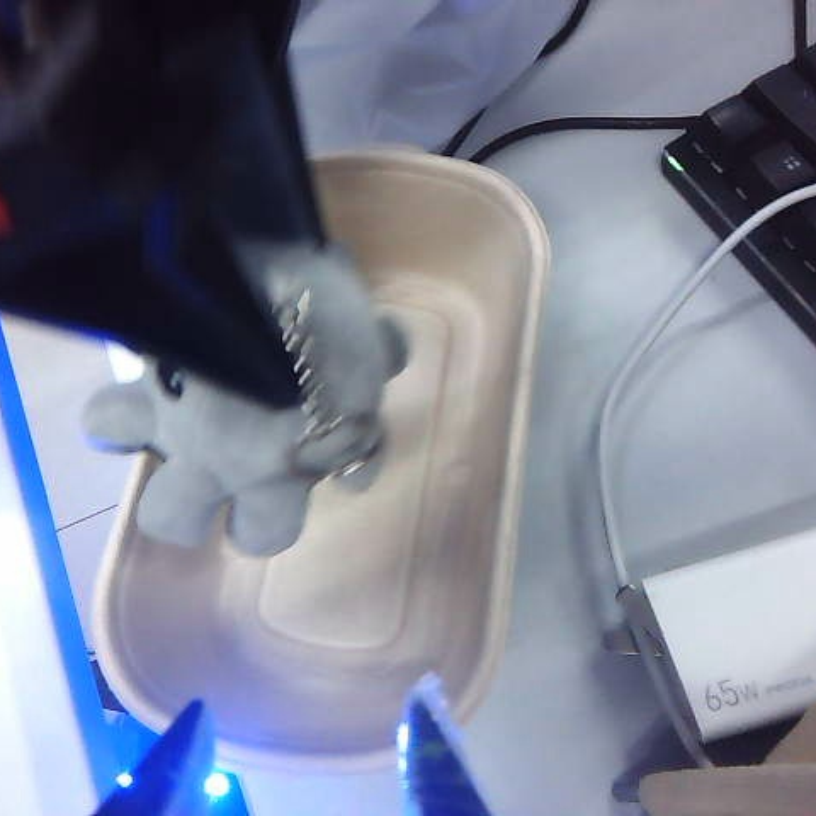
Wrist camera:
If the image centre were the origin and the x-axis pointed left, would the white power adapter's x value be positive or negative?
(a) negative
(b) positive
a
With respect to the white power adapter, does a rightward slide of the gripper in the camera image move it away from it or toward it?
(a) away from it
(b) toward it
b
